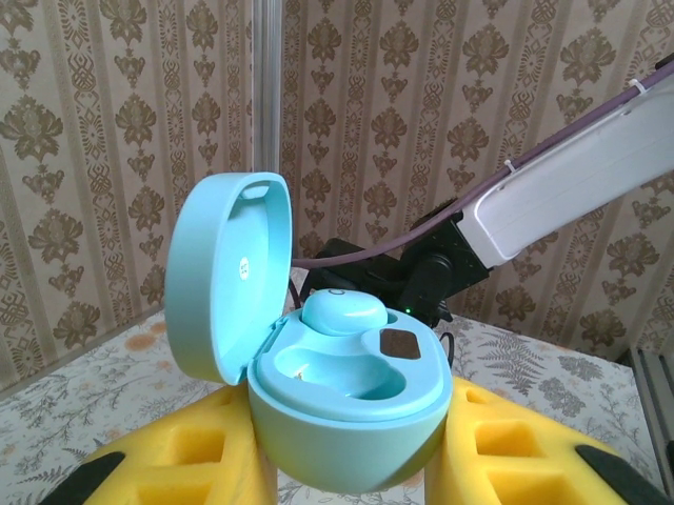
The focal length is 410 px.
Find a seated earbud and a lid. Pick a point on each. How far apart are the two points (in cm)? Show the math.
Seated earbud: at (338, 312), depth ≈ 9.5 cm
Lid: at (228, 268), depth ≈ 9.2 cm
Gap across the image ≈ 2.7 cm
Depth gap = 9.5 − 9.2 = 0.3 cm
Straight-line distance = √(gap across the image² + depth gap²) = √(2.7² + 0.3²) = 2.7 cm
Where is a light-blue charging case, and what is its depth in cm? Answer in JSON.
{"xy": [350, 405], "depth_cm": 6.7}
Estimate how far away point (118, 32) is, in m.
0.54
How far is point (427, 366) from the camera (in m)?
0.08
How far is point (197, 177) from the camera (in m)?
0.73
